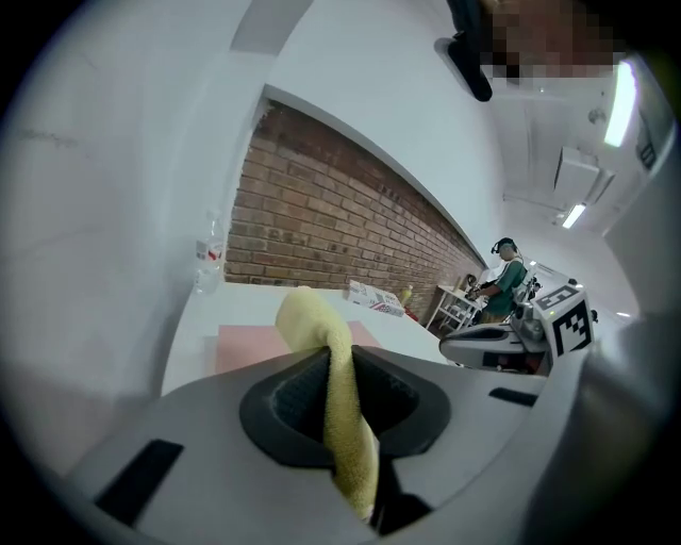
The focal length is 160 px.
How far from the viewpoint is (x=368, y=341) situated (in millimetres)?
344

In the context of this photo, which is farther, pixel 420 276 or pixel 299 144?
pixel 420 276

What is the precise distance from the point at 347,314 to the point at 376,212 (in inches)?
25.36

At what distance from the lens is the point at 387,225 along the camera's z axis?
995mm

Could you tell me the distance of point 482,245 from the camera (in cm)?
208.1

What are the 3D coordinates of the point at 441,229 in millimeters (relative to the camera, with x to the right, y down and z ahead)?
(992, -390, 1384)

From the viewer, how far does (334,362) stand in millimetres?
90

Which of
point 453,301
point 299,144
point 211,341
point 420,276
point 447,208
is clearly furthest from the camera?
point 453,301

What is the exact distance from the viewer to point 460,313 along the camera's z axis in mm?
1760

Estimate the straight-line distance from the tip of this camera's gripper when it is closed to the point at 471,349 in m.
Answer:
0.158

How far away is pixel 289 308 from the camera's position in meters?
0.131

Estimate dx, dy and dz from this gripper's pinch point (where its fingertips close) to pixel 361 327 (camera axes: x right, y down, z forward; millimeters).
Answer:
(48, 95, 282)

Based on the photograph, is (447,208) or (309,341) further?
(447,208)

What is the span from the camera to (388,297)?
73.5cm

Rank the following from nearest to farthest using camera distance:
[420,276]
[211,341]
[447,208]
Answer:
[211,341] < [447,208] < [420,276]

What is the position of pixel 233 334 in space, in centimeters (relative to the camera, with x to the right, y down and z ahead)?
(-18.2, 11.3, 23.6)

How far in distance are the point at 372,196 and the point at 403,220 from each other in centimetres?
34.8

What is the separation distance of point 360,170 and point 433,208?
0.821 meters

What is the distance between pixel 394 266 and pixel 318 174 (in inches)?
33.61

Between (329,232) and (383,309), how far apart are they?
0.455m

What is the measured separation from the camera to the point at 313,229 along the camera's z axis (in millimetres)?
752

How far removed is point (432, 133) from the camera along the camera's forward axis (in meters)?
0.697

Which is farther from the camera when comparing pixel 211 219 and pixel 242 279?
pixel 242 279

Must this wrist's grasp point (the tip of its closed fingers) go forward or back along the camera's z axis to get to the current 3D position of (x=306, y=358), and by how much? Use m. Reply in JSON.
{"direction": "back", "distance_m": 0.023}

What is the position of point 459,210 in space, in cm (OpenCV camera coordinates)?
(106.5, -52.5, 118.1)

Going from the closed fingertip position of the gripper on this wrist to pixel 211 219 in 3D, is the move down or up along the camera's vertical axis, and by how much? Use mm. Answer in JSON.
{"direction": "up", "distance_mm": 169}

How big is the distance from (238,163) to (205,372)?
0.627 meters
